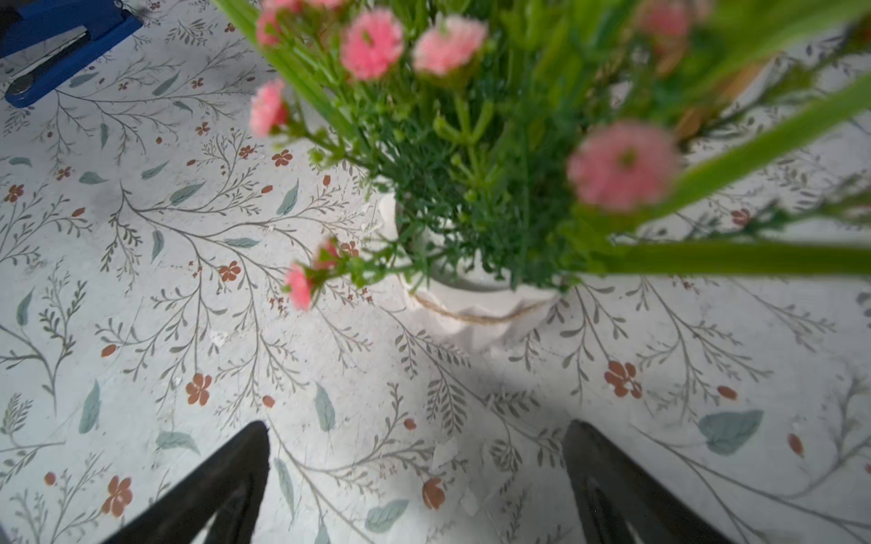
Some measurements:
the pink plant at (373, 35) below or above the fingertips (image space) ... Above.
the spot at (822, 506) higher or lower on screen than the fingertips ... Lower.
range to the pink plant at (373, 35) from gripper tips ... 98 mm.
